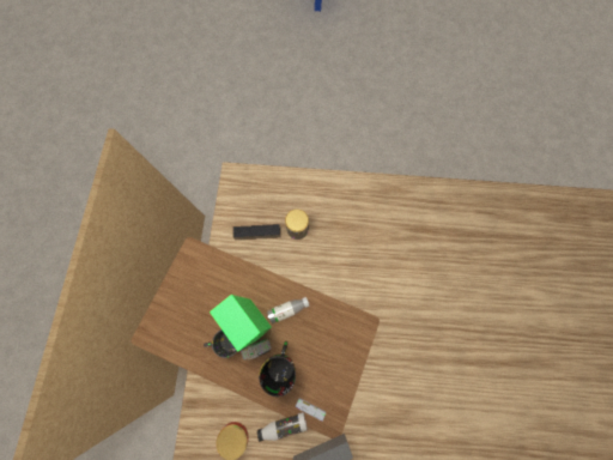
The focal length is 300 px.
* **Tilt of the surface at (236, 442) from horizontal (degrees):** 0
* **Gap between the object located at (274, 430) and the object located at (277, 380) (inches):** 3
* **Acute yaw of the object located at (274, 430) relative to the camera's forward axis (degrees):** 74
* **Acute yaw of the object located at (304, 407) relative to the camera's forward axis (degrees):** 66
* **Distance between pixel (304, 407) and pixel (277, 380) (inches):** 4
